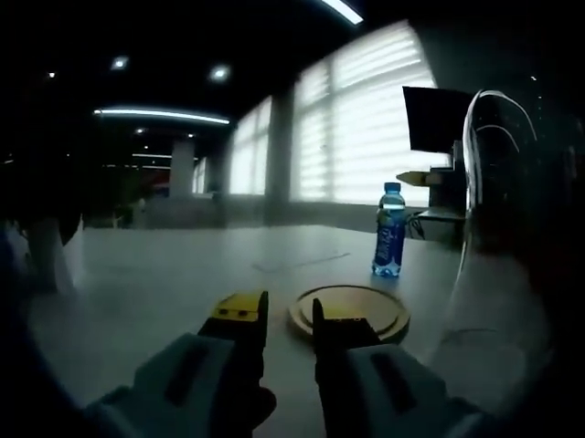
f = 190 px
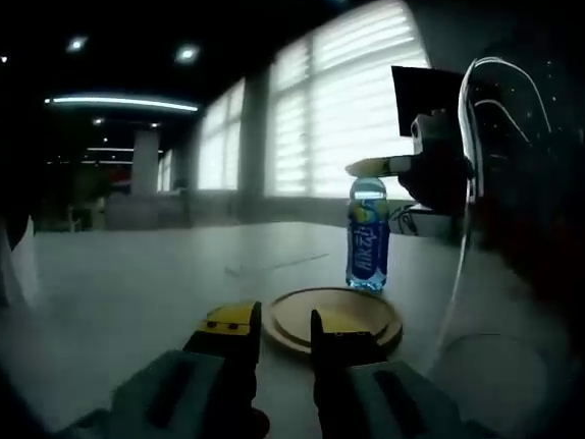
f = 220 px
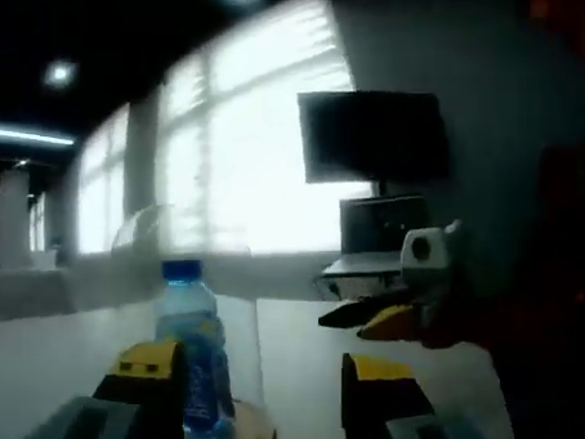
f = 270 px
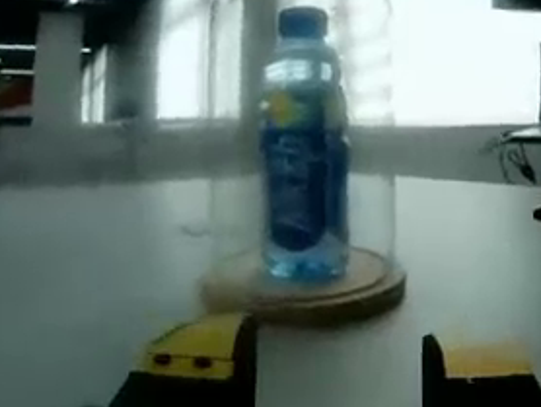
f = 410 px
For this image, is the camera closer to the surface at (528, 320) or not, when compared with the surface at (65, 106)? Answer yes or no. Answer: Yes.
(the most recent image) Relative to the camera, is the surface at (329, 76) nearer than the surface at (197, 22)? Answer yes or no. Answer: Yes.
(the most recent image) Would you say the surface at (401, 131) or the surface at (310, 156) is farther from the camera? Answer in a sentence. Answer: Ranking the surface at (401, 131) and the surface at (310, 156) by depth, the farther comes out as the surface at (401, 131).
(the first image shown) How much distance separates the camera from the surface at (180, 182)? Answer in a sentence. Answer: The scene depth at the surface at (180, 182) is 4.29 m.
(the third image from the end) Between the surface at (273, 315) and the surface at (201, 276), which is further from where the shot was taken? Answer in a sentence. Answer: Between the surface at (273, 315) and the surface at (201, 276), the one that lies farther from the camera is the surface at (201, 276).
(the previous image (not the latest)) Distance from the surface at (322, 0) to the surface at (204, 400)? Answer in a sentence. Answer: Measured in 3D, the distance from the surface at (204, 400) to the surface at (322, 0) is 2.28 m.
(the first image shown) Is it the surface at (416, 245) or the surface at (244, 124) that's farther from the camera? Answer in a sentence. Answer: For the surface at (416, 245) versus the surface at (244, 124), the deeper object is the surface at (244, 124).
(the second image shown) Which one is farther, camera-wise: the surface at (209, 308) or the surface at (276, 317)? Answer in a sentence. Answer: Of the surface at (209, 308) and the surface at (276, 317), the one sitting further away is the surface at (209, 308).
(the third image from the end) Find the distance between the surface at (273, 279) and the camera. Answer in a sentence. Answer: In camera coordinates, the surface at (273, 279) has a depth of 0.40 m.
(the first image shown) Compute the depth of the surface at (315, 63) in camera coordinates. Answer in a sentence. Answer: The camera sees the surface at (315, 63) at a depth of 2.08 m.
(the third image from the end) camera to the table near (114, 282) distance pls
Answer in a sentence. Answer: From where the picture was taken, the table near (114, 282) is about 0.28 m away.
